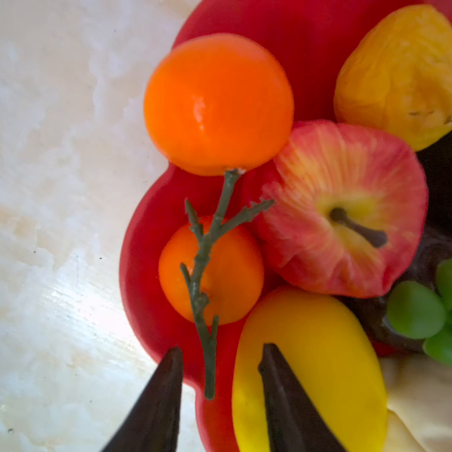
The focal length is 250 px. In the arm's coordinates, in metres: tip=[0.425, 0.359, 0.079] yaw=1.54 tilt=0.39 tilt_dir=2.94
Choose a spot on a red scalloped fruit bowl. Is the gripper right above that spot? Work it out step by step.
Red scalloped fruit bowl: pixel (143, 254)
Where the gripper would land: (223, 361)
Error right in the picture ≈ -0.031 m
Error up in the picture ≈ 0.037 m
Picture right, in the arm's axes = (cos(yaw), sin(yaw)) = (cos(1.54), sin(1.54)) = (0.031, 1.000)
Picture up, in the arm's axes = (-sin(yaw), cos(yaw)) = (-1.000, 0.031)
Move = error right · picture right + error up · picture up = -0.031 · (0.031, 1.000) + 0.037 · (-1.000, 0.031) = (-0.038, -0.030) m
Goal = tip + move = (0.425, 0.359) + (-0.038, -0.030) = (0.387, 0.329) m
Length of the move = √((-0.038)² + (-0.030)²) = 0.048 m
Lined up (within 0.02 m)? 0.048 ≥ 0.02, so no
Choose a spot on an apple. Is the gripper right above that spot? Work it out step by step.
Apple: pixel (338, 207)
Where the gripper would land: (223, 361)
Error right in the picture ≈ 0.036 m
Error up in the picture ≈ 0.054 m
Picture right, in the arm's axes = (cos(yaw), sin(yaw)) = (cos(1.54), sin(1.54)) = (0.031, 1.000)
Picture up, in the arm's axes = (-sin(yaw), cos(yaw)) = (-1.000, 0.031)
Move = error right · picture right + error up · picture up = 0.036 · (0.031, 1.000) + 0.054 · (-1.000, 0.031) = (-0.053, 0.038) m
Goal = tip + move = (0.425, 0.359) + (-0.053, 0.038) = (0.372, 0.397) m
Length of the move = √((-0.053)² + 0.038²) = 0.065 m
Lined up (within 0.02 m)? 0.065 ≥ 0.02, so no
